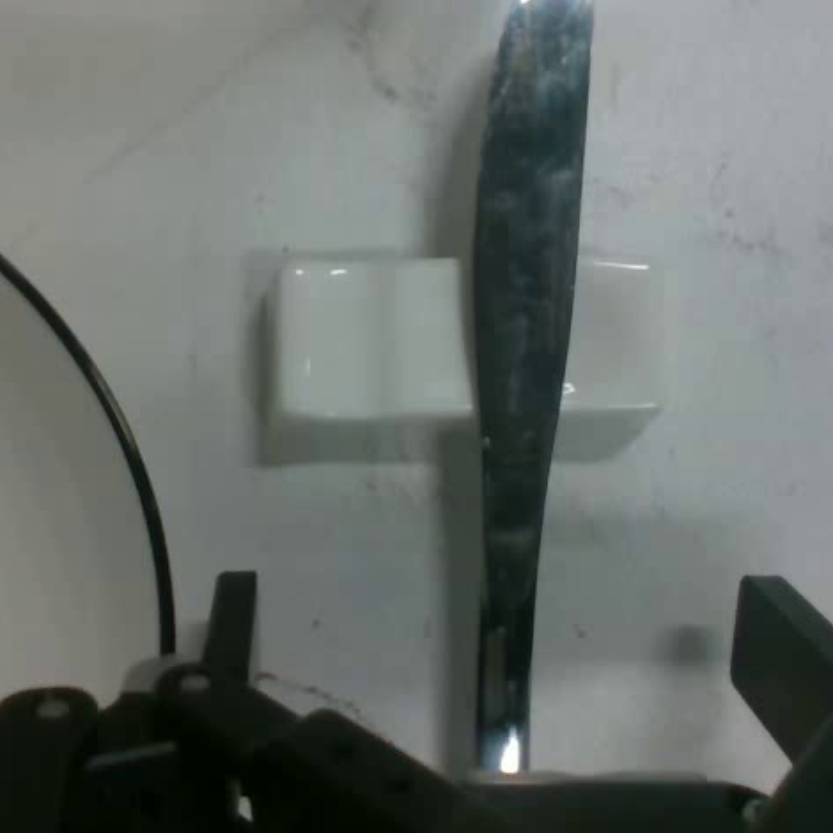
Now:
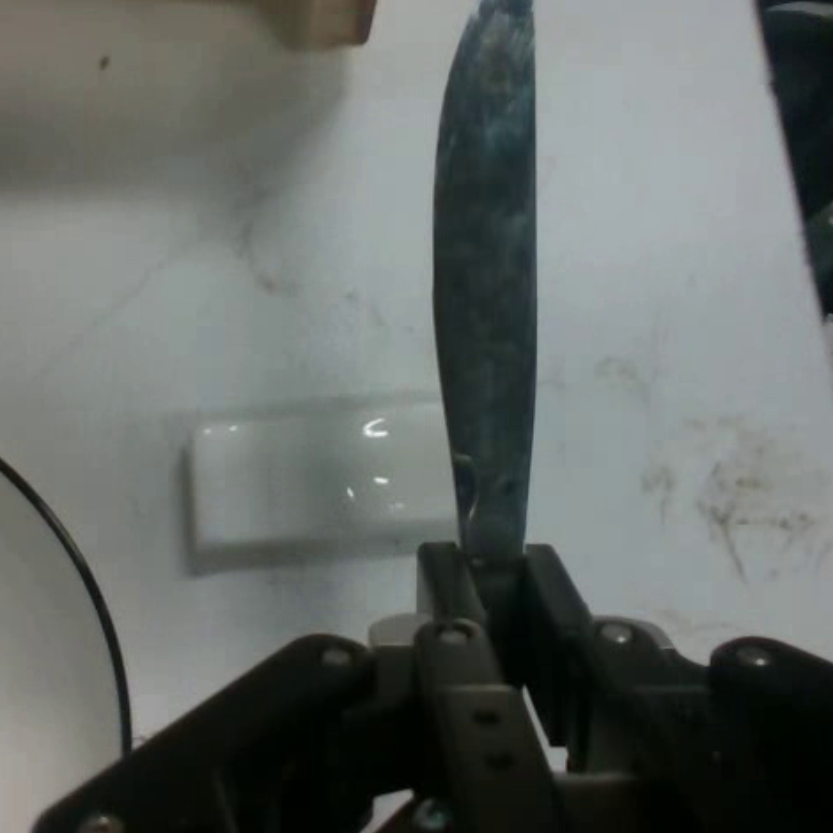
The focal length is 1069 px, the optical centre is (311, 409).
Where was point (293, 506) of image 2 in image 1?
[411, 379]
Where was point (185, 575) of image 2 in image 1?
[256, 462]
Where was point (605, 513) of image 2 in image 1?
[821, 425]
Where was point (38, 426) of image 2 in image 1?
[78, 254]
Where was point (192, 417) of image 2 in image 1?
[279, 257]
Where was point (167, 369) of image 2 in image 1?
[251, 193]
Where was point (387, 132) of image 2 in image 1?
out of view
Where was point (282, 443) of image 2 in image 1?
[402, 296]
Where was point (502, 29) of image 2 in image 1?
out of view
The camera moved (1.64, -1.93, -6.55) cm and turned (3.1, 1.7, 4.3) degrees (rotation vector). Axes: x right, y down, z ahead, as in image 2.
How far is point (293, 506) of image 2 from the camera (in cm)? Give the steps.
Match in image 1: (411, 379)
Lens distortion: small
With the camera's turn undone = (411, 379) rotated by (-3.1, -1.7, -4.3) degrees = (379, 431)
Shift in x = 379 - 293 = 86 px
Pixels from centre = 379 - 311 = 68 px
Depth = (focal length * move right - pixels from centre * move ahead) / shift = (1069 * 1.64 - 68 * (-6.55)) / 86 = (1753.16 - (-445.4)) / 86 = 2198.56 / 86 = 25.6 cm
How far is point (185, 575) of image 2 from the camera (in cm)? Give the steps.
Match in image 1: (256, 462)
Lens distortion: small
With the camera's turn undone = (256, 462) rotated by (-3.1, -1.7, -4.3) degrees = (230, 526)
Shift in y = 526 - 575 = -49 px
Pixels from centre = 526 - 409 = 117 px
Depth = (focal length * move down - pixels from centre * move ahead) / shift = (1069 * (-1.93) - 117 * (-6.55)) / (-49) = (-2063.17 - (-766.35)) / (-49) = -1296.82 / (-49) = 26.5 cm
